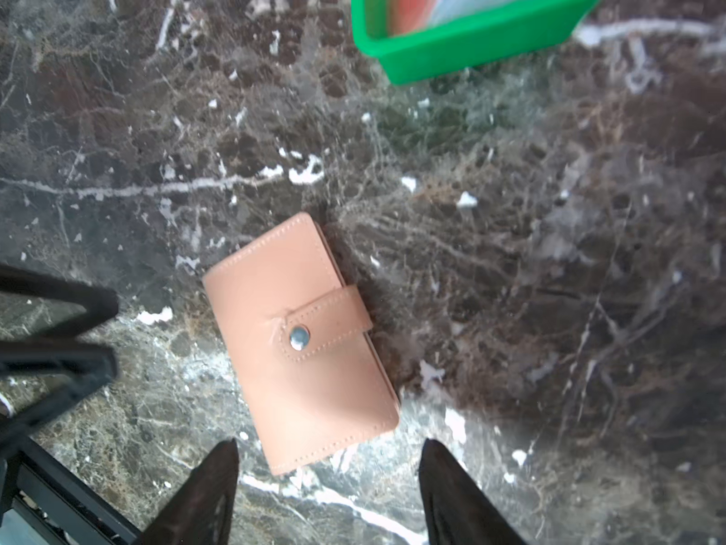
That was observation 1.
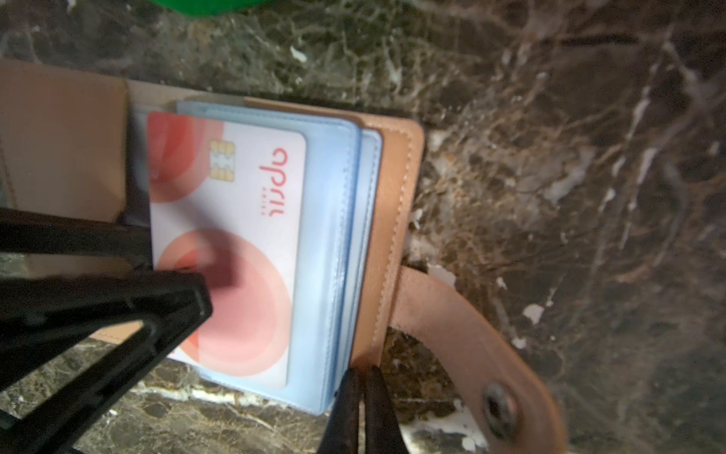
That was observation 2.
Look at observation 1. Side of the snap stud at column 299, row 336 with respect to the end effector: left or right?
left

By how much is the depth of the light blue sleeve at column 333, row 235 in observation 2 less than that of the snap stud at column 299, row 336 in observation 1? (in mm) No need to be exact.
70

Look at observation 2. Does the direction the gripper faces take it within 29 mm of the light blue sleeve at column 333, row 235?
No

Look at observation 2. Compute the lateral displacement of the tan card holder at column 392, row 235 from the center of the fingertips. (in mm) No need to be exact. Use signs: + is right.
+10

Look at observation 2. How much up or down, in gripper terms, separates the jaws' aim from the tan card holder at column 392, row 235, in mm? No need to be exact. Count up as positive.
+51

